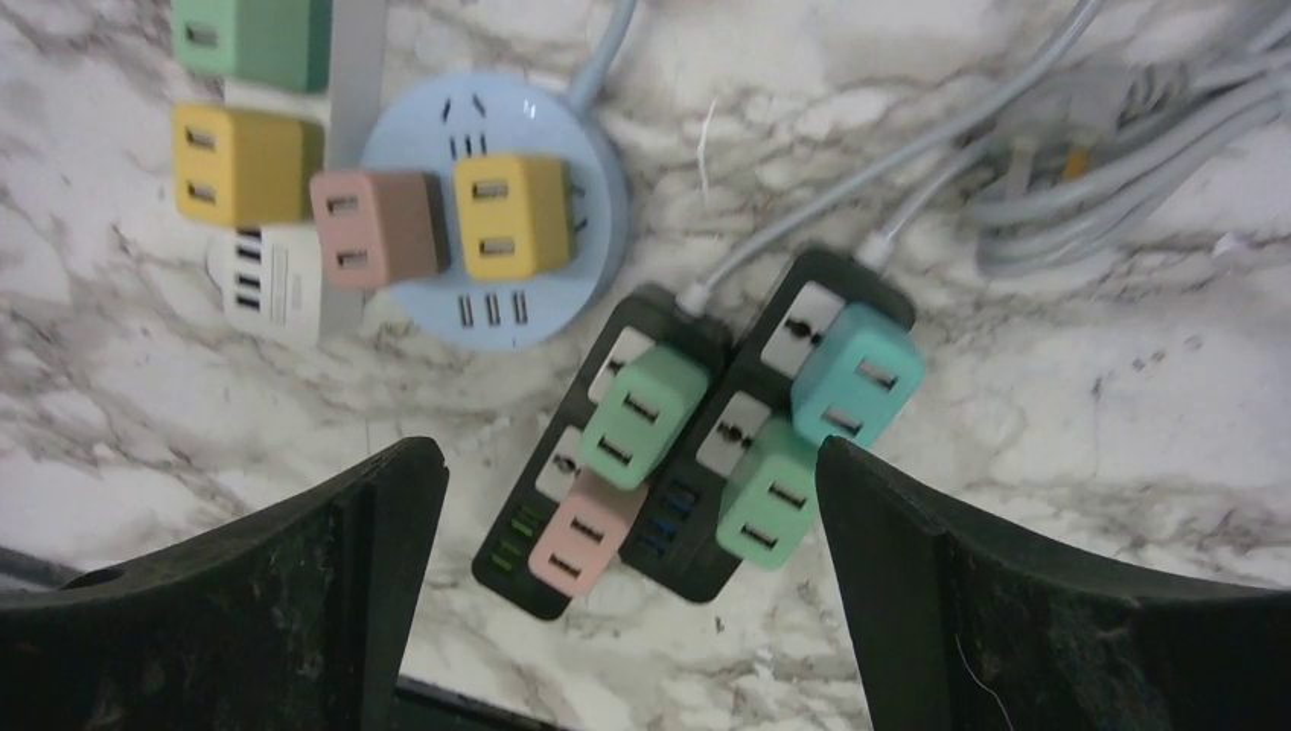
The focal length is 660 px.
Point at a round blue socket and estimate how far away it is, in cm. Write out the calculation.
Position in the image: (472, 114)
Opposite edges: (472, 73), (532, 345)
Size in pixels = sqrt((532 - 472)^2 + (345 - 73)^2) = 279 px
Real size: about 10.5 cm
Distance from the camera = focal length * real size / size in pixels = 660 * 10.5 / 279 = 24.8 cm
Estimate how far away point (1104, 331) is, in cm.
25.3
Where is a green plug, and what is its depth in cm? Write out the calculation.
Position in the image: (652, 399)
Opposite edges: (601, 474), (681, 354)
Size in pixels = sqrt((681 - 601)^2 + (474 - 354)^2) = 144 px
Real size: about 5.1 cm
Distance from the camera = focal length * real size / size in pixels = 660 * 5.1 / 144 = 23.4 cm
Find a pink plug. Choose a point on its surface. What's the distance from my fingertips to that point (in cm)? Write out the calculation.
Where the fingertips would meet: pixel (625, 453), depth: about 14.9 cm
Pink plug: pixel (589, 526), depth: about 23.4 cm
Forward = object depth - fingertip depth = 23.4 - 14.9 = 8.5 cm
Right of the fingertips: about -1.6 cm
Down from the fingertips: about 3.7 cm
Straight-line distance = sqrt(forward^2 + right^2 + down^2) = sqrt(8.5^2 + (-1.6)^2 + 3.7^2) = 9.4 cm
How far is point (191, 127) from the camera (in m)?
0.222
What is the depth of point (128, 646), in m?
0.061
